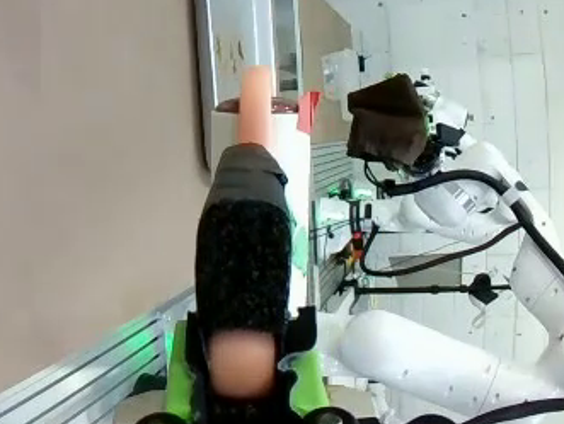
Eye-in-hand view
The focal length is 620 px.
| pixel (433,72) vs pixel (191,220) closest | Pixel (191,220). |
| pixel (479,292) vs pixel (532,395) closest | Pixel (532,395). |
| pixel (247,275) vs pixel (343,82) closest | Pixel (247,275). |
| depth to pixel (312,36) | 2.33 m. |
